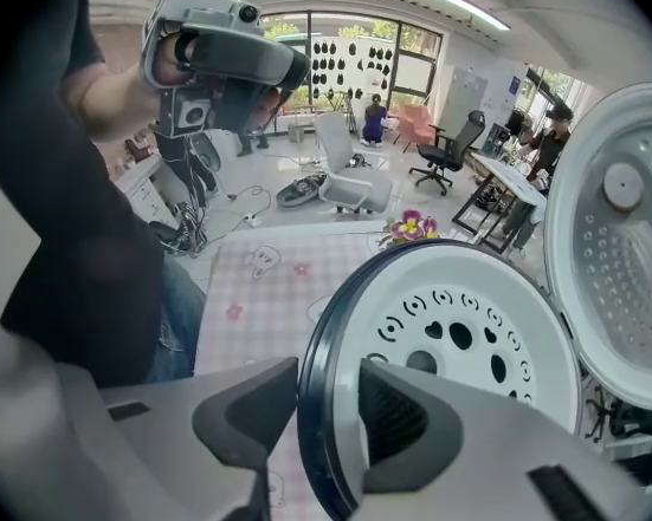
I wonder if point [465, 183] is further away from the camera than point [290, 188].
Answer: Yes
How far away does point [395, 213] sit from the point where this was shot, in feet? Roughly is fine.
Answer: 6
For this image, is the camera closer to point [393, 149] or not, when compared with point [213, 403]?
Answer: No
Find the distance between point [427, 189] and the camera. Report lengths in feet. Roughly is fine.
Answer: 7
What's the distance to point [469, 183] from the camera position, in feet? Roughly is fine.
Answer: 8
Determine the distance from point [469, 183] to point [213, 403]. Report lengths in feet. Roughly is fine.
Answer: 11
